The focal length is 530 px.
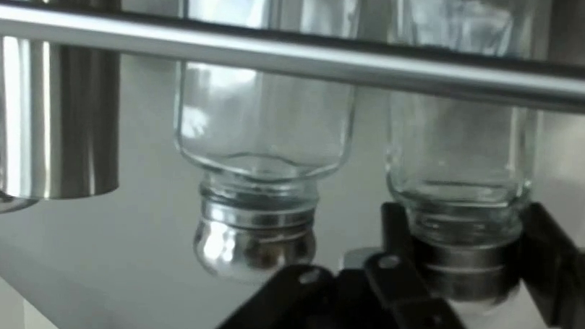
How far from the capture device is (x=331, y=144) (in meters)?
0.144

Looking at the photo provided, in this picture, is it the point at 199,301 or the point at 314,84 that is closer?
the point at 314,84

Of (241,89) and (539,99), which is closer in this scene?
(539,99)

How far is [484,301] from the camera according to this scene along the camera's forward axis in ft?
0.461

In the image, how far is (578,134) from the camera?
0.664ft

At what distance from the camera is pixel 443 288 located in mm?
142

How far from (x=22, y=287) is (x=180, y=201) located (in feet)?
0.578

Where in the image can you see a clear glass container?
(463, 150)

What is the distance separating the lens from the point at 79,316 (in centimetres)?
39.9

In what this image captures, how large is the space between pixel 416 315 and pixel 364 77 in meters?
0.052

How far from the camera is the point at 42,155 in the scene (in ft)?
0.537

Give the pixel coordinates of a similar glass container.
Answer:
(265, 122)

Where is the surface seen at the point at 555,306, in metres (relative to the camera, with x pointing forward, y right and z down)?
(0.127, 0.067, 0.036)

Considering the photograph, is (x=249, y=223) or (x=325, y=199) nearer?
(x=249, y=223)

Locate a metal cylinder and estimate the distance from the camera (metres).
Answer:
[62,122], 0.163 metres

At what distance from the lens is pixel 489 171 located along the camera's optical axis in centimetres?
13.9

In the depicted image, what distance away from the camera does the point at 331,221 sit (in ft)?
0.862

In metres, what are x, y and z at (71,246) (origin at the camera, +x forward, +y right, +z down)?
(0.354, -0.137, 0.052)

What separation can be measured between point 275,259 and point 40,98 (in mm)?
81

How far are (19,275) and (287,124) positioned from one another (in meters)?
0.322
